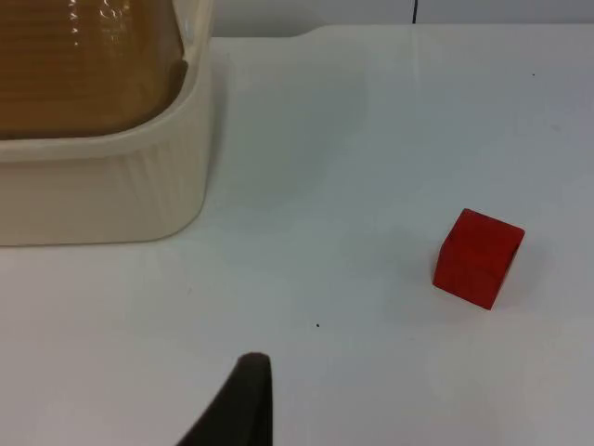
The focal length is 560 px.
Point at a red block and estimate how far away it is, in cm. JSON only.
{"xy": [478, 257], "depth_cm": 41.9}
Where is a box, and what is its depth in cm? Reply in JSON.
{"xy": [103, 186], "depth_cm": 43.9}
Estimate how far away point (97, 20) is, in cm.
40.6
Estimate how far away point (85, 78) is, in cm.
40.7
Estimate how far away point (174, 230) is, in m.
0.508
